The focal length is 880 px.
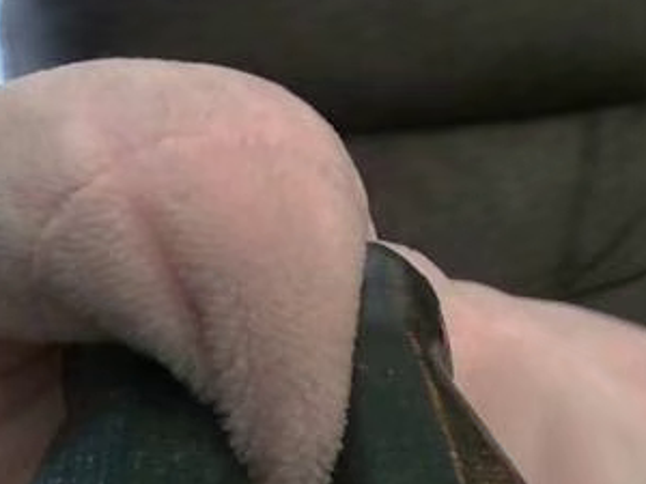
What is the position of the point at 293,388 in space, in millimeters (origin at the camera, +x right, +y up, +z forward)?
(-2, -10, 62)

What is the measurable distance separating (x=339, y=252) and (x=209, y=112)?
0.02m

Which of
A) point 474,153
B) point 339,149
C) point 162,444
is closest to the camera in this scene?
point 162,444

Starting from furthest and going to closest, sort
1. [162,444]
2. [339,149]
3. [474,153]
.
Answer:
[474,153]
[339,149]
[162,444]

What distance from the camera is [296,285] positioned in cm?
6.5

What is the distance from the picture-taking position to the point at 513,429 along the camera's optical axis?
11.0cm

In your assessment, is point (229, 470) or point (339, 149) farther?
point (339, 149)

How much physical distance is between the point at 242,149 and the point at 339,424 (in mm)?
24

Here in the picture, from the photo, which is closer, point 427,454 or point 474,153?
point 427,454

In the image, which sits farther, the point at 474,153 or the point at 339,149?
the point at 474,153

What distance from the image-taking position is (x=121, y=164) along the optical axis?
0.223ft

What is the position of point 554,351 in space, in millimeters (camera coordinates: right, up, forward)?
(30, -15, 124)

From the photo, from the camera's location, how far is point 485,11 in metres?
0.90

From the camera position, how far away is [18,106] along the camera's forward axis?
0.08 metres

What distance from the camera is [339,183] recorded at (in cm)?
7.7

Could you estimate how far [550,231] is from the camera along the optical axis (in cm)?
93.9

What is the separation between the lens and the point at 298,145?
76 mm

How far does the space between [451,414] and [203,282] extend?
20 mm

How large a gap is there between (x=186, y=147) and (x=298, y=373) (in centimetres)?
2.1

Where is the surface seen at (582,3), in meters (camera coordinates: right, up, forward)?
(0.258, 0.243, 0.927)

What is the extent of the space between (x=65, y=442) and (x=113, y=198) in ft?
0.06

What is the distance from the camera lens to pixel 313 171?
74 mm
